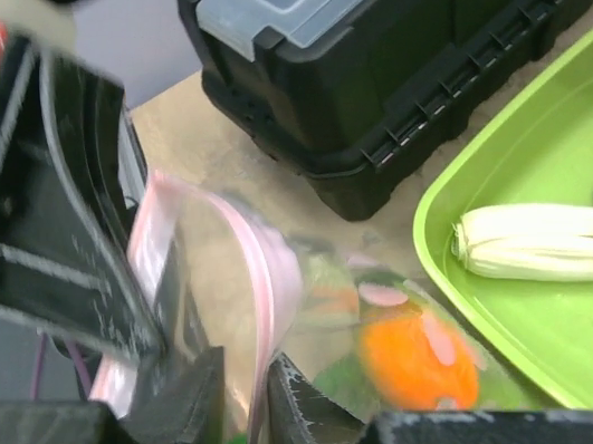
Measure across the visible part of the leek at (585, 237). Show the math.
Physical size: about 5.5 cm
Edges: (583, 281), (587, 207)
Size in the image = sqrt((587 - 583)^2 + (281 - 207)^2) = 74 px
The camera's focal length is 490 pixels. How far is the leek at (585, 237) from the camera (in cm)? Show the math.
Depth = focal length * physical size / size in the image = 490 * 5.5 / 74 = 36.4 cm
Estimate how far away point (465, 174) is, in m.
0.374
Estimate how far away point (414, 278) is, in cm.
42.1
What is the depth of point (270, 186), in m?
0.519
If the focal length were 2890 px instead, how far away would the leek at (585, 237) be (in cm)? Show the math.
Depth = focal length * physical size / size in the image = 2890 * 5.5 / 74 = 214.8 cm
